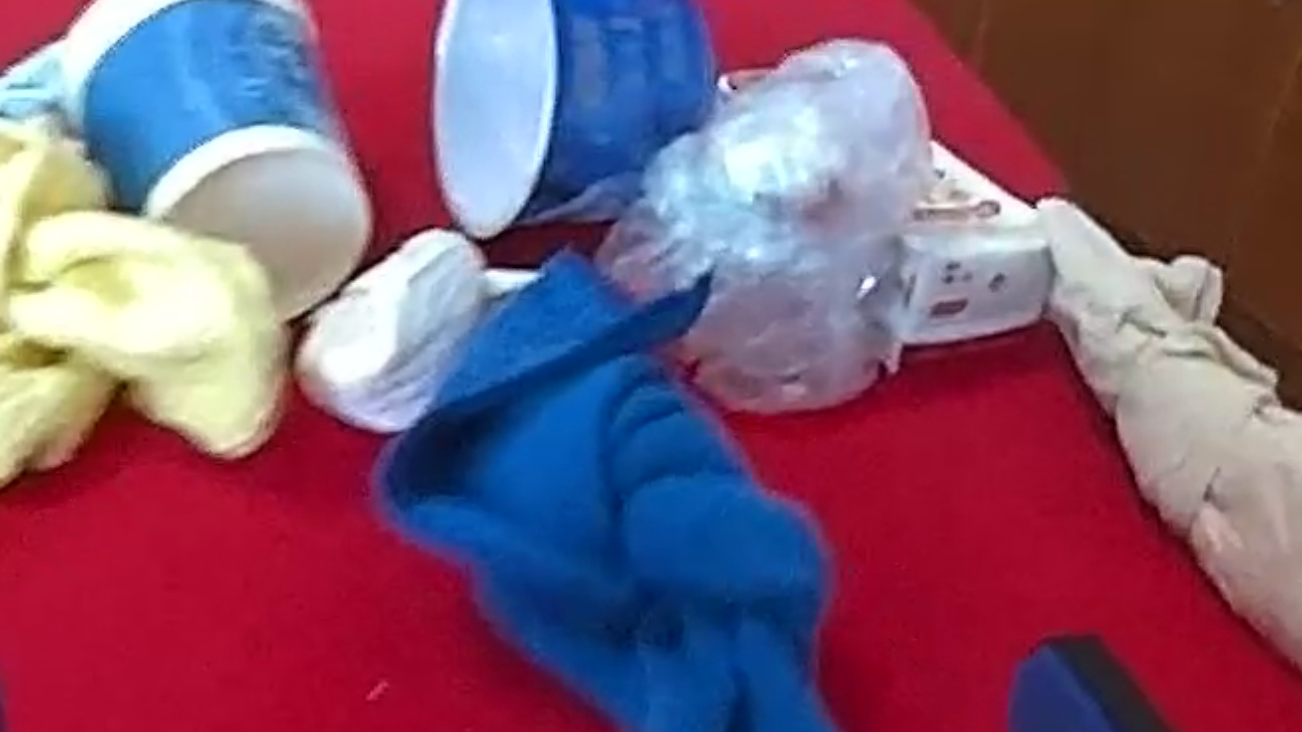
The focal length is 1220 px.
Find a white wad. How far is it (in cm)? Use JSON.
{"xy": [389, 321], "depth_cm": 24.4}
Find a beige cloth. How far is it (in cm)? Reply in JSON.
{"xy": [1247, 450], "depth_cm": 23.1}
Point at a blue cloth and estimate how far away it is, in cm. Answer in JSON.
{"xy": [648, 569], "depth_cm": 19.2}
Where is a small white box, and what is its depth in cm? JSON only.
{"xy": [966, 279], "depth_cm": 28.8}
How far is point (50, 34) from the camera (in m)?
0.432
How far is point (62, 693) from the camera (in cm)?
19.7
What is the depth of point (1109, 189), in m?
1.177
